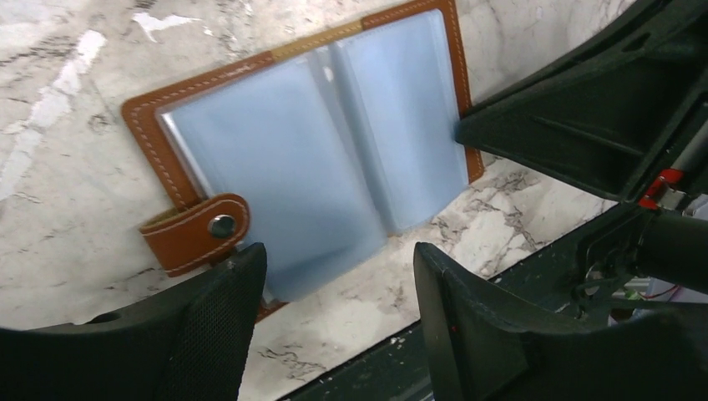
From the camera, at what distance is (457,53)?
187mm

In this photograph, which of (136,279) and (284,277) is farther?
(284,277)

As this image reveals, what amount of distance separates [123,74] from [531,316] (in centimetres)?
14.2

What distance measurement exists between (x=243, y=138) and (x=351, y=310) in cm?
10.8

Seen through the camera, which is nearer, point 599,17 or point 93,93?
point 93,93

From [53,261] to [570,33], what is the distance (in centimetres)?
30.3

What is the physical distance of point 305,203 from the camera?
0.516 feet

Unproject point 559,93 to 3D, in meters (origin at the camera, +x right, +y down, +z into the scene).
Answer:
(0.089, -0.049, 0.157)

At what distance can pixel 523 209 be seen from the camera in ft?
0.834

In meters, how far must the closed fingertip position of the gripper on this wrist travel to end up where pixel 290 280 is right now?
0.030

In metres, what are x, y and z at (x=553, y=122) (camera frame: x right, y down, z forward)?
(0.089, -0.038, 0.163)

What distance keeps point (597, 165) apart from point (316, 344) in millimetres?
162

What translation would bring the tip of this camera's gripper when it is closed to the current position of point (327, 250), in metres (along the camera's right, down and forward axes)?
(-0.007, 0.003, 0.020)

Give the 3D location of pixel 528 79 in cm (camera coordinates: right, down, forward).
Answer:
(8.6, -6.3, 18.0)

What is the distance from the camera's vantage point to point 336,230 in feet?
0.556

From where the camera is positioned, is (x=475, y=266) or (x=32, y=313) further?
(x=475, y=266)

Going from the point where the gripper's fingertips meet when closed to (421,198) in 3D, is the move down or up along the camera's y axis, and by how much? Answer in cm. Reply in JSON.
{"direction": "up", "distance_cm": 2.2}

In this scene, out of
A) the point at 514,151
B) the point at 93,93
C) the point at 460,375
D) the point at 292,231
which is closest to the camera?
the point at 460,375

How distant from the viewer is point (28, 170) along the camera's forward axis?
11.5 centimetres

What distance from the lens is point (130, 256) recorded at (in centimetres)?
13.6

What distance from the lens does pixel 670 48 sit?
128mm

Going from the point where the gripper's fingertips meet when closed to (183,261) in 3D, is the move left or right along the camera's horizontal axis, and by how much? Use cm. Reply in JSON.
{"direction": "left", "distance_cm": 5.7}

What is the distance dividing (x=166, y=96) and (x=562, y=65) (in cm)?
17.0

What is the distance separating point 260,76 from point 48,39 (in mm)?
64

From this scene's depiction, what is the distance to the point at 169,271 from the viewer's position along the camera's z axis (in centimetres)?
13.2

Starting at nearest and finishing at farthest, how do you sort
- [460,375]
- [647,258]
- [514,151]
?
[460,375] → [514,151] → [647,258]

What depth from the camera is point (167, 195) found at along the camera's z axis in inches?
5.41
